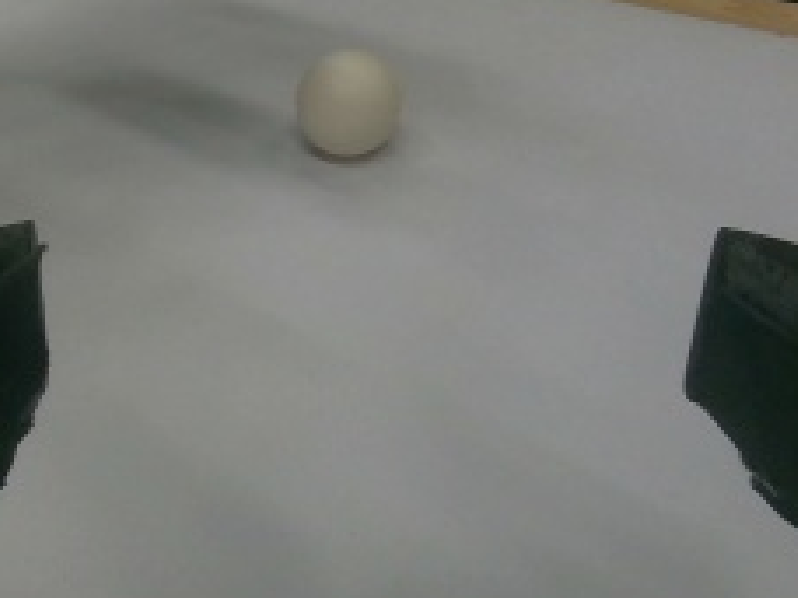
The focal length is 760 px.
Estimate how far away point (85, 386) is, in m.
0.214
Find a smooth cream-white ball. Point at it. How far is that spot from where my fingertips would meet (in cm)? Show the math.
Where the fingertips would meet: at (349, 267), depth ≈ 11.2 cm
Smooth cream-white ball: at (348, 96), depth ≈ 27.5 cm
Forward = object depth − fingertip depth = 27.5 − 11.2 = 16.3 cm
Right of the fingertips ≈ 1.2 cm
Down from the fingertips ≈ -5.2 cm
Straight-line distance = √(forward² + right² + down²) = √(16.3² + 1.2² + (-5.2)²) = 17.2 cm
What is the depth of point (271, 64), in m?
0.365
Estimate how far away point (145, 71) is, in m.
0.366
